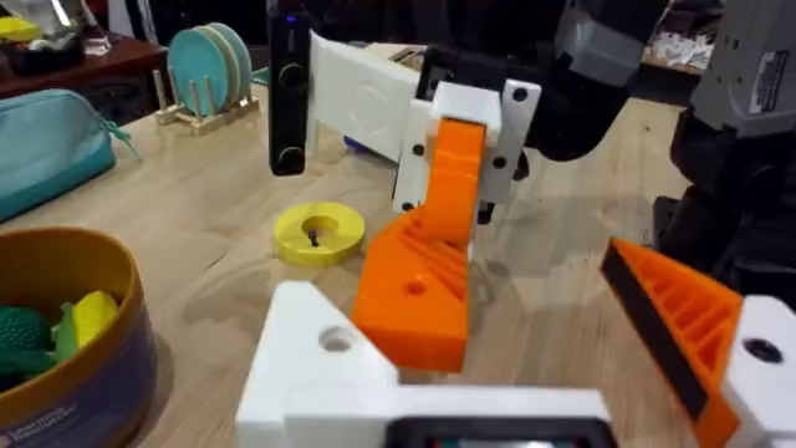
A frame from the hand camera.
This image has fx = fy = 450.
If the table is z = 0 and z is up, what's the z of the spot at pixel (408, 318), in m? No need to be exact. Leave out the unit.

0.17

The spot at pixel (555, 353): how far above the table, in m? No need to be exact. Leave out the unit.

0.00

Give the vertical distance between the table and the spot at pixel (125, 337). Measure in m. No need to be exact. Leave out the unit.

0.08

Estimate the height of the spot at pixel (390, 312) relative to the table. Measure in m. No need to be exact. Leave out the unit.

0.17

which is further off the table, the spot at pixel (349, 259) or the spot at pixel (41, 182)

spot at pixel (41, 182)

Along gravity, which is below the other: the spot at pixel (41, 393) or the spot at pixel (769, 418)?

spot at pixel (41, 393)

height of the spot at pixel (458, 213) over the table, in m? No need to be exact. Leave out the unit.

0.18

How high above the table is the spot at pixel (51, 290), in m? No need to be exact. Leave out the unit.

0.05

